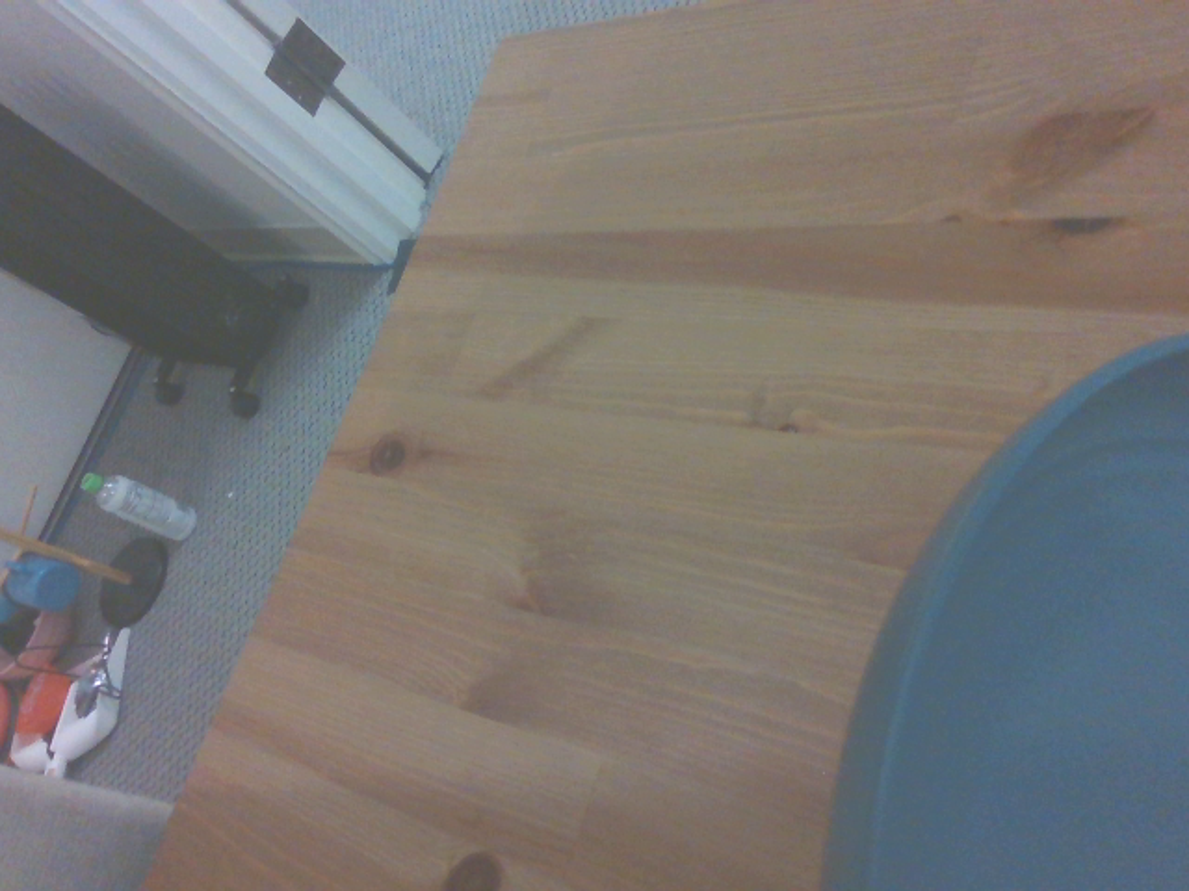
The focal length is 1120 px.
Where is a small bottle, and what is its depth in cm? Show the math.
Pixel: (140, 507)
Edges: (85, 479), (192, 529)
Size in pixels = sqrt((192 - 85)^2 + (529 - 479)^2) = 118 px
Real size ≈ 20.2 cm
Distance = focal length * real size / size in pixels = 1120 * 20.2 / 118 = 191.7 cm
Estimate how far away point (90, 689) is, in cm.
200.6
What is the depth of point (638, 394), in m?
0.498
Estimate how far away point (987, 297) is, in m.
0.423
